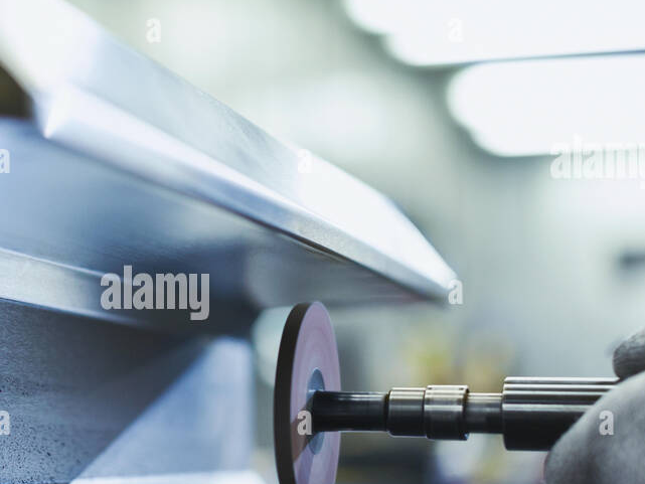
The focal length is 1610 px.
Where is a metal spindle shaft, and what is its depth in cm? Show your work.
Position in the image: (467, 409)
Edges: (312, 415), (616, 382)
Span in the image = √((616 − 312)² + (415 − 382)²) = 306 px
Actual span ≈ 6.9 cm
Depth = focal length × actual span ÷ span in the image = 1610 × 6.9 ÷ 306 = 36.3 cm
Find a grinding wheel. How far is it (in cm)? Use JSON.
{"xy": [294, 397], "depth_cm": 37.0}
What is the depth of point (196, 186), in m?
0.31
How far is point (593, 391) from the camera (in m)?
0.36
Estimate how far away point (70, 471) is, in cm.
38.4
